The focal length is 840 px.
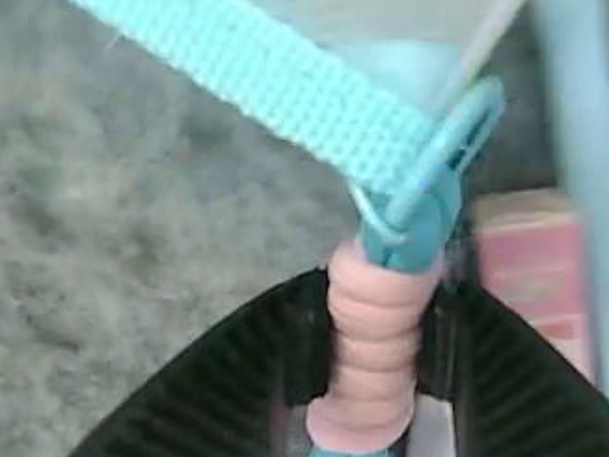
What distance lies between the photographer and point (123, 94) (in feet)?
0.481

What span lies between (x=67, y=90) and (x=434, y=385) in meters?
0.078

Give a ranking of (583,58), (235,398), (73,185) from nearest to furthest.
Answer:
(235,398), (583,58), (73,185)

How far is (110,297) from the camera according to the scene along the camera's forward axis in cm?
16.1

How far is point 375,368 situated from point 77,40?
7.3 cm

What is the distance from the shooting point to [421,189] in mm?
112

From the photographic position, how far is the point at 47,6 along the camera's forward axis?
0.143 m

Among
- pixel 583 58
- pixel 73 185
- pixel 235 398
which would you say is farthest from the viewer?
pixel 73 185

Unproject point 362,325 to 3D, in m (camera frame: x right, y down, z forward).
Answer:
(0.008, 0.014, 0.121)

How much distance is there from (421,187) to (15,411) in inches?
3.92

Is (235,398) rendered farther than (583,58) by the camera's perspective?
No

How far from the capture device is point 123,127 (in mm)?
149

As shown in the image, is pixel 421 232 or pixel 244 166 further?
pixel 244 166

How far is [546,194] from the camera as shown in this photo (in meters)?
0.139

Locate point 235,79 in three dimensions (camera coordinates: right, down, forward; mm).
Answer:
(-9, -20, 112)

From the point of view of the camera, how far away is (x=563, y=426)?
96 millimetres

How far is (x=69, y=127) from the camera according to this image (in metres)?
0.150

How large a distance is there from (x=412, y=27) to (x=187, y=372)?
0.062 m

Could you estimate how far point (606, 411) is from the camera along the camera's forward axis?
0.318 ft

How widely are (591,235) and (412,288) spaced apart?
0.038m

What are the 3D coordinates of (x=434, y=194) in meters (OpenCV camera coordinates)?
(0.018, -0.005, 0.115)

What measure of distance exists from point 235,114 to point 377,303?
4.6 cm

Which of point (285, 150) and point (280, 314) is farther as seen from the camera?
point (285, 150)
